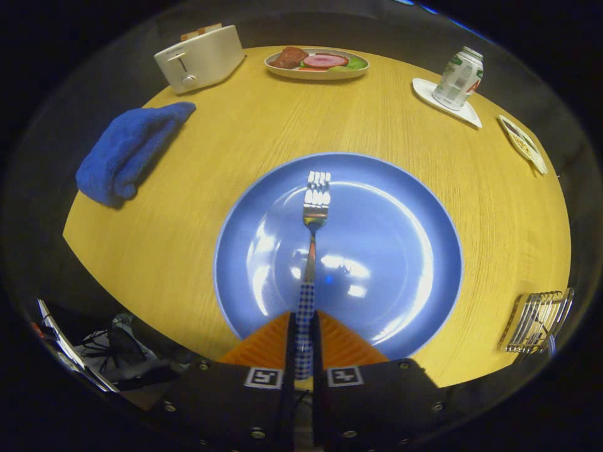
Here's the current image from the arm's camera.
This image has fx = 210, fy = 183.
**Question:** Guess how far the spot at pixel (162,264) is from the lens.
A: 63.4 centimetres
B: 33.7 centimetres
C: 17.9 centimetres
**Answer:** C

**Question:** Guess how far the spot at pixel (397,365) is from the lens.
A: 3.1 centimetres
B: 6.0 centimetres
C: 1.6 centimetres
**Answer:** B

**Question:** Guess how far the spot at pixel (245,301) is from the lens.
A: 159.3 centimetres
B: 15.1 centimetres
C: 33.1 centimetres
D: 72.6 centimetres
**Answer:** B

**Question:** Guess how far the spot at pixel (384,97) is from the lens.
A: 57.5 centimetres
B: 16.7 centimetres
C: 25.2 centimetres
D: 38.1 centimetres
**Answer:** C

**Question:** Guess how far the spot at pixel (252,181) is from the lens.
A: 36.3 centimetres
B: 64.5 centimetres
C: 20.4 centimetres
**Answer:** C

